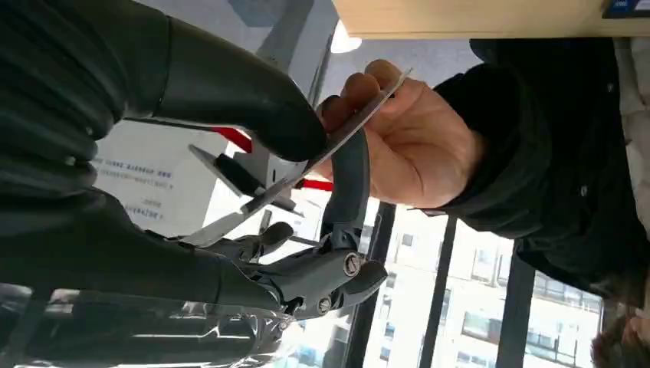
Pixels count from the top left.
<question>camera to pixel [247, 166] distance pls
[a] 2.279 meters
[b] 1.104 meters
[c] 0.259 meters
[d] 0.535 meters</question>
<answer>[b]</answer>
